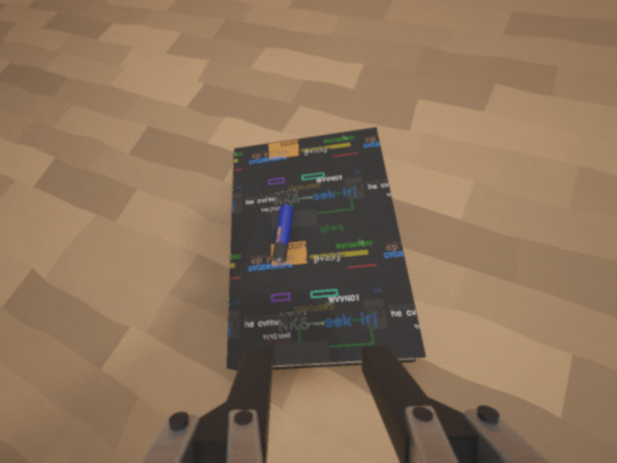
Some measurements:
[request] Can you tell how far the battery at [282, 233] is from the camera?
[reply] 0.245 m
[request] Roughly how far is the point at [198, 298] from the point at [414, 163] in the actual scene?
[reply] 0.228 m
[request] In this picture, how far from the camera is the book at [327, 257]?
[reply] 0.245 m
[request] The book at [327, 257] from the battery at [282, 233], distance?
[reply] 0.037 m
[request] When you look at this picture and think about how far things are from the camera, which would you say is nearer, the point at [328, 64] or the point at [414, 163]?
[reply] The point at [414, 163]
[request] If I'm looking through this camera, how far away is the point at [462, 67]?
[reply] 0.360 m
